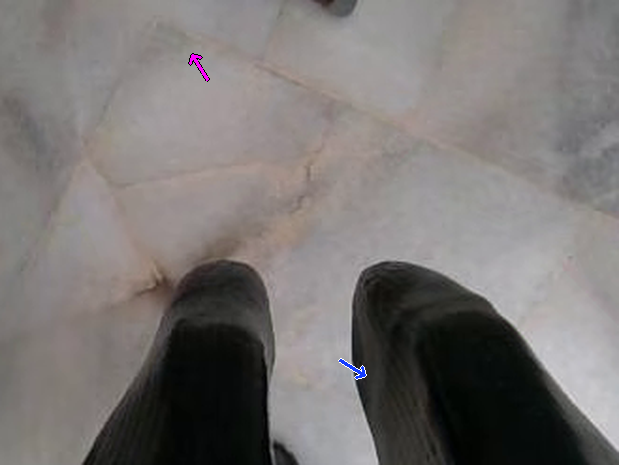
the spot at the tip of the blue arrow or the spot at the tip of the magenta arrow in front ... spot at the tip of the blue arrow
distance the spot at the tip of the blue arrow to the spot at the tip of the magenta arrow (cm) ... 64
